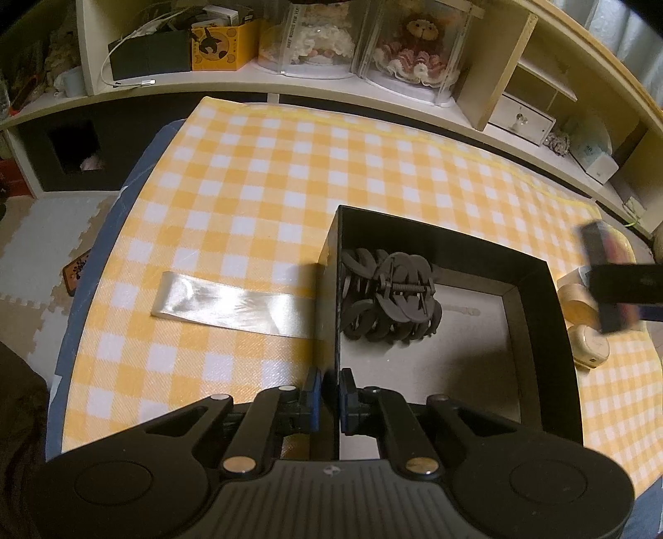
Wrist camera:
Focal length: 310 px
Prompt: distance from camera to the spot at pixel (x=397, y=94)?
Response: Approximately 427 mm.

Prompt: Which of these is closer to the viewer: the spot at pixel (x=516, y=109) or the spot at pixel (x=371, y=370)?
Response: The spot at pixel (x=371, y=370).

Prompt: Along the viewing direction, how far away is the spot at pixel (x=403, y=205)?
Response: Approximately 298 mm.

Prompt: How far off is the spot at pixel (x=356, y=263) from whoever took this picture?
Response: Approximately 204 mm.

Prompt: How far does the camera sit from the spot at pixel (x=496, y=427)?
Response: Approximately 72 mm.

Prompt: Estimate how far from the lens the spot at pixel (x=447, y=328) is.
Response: Approximately 246 mm.

